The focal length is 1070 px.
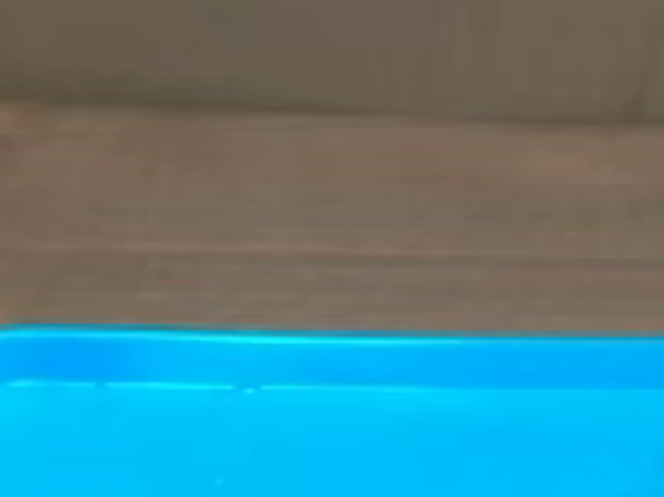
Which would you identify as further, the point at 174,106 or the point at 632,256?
the point at 174,106

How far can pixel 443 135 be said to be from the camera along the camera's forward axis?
1.932ft

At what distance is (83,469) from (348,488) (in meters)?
0.09

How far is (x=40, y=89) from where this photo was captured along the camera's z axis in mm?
604

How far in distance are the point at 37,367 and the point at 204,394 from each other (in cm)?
6.1

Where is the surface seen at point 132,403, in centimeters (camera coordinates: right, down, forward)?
(-7.0, 5.4, 37.0)

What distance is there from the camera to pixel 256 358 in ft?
1.27

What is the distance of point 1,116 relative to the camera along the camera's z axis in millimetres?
556

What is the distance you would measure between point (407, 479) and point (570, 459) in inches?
2.35

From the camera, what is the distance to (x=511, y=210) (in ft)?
1.72

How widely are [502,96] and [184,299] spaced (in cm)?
30.1

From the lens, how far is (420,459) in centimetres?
36.0

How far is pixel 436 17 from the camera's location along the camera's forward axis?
24.40 inches

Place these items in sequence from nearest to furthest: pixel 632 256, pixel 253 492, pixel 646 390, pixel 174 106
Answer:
pixel 253 492 < pixel 646 390 < pixel 632 256 < pixel 174 106

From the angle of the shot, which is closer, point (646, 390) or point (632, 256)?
point (646, 390)

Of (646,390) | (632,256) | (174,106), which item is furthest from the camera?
(174,106)

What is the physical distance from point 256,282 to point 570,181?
19.7 cm

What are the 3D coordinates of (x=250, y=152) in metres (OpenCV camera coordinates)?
(-0.043, -0.050, 0.548)

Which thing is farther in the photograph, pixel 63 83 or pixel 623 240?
pixel 63 83

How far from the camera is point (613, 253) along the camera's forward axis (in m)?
0.50

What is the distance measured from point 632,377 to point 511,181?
0.16 meters

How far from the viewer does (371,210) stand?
51.0 centimetres

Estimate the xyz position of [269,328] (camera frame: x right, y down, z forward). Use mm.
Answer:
(-25, 31, 418)
